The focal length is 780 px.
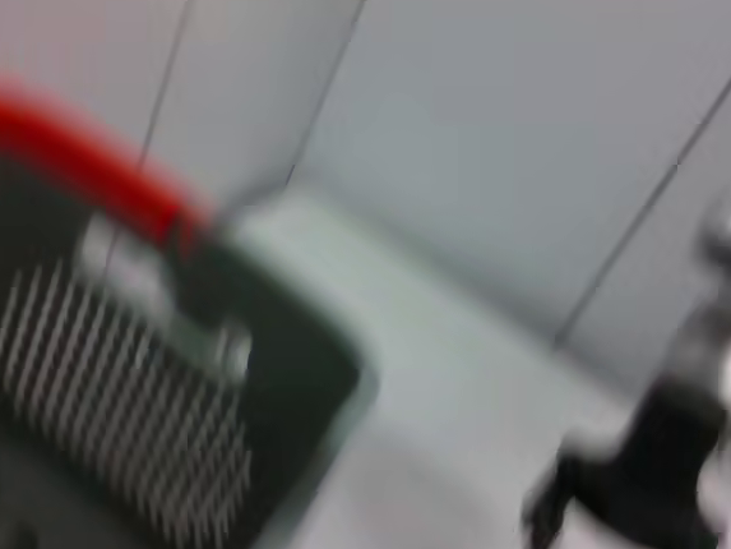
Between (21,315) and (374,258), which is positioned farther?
(374,258)

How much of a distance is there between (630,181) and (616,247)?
0.254 ft

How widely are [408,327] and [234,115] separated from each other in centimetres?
26.5

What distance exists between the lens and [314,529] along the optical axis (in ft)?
1.64

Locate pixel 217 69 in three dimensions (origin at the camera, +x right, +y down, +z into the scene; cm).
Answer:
(-12.7, -17.6, 66.7)

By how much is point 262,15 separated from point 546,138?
14.65 inches

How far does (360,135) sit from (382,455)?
0.50 metres

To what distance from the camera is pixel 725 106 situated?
32.55 inches

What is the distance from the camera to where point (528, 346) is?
82.6cm

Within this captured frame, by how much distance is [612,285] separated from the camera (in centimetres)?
93.3

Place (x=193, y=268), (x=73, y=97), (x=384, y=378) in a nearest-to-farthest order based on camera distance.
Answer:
(x=193, y=268) < (x=73, y=97) < (x=384, y=378)

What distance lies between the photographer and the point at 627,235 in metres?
0.91

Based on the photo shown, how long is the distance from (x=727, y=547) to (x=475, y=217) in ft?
1.47

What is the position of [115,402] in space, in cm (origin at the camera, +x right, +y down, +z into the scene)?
(-14.3, 7.4, 44.4)

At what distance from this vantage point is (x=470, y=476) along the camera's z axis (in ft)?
2.01

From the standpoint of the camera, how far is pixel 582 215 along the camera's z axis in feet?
3.02

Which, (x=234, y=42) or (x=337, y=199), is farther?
(x=337, y=199)

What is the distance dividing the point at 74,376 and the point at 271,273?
0.493 ft

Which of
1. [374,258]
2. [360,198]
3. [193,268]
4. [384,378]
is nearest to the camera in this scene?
[193,268]

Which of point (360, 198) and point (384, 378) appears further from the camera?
point (360, 198)

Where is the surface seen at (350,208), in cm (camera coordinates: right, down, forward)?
(-1.8, -7.7, 90.8)

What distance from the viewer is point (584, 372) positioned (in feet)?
2.77

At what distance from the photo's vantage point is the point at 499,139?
0.92 meters
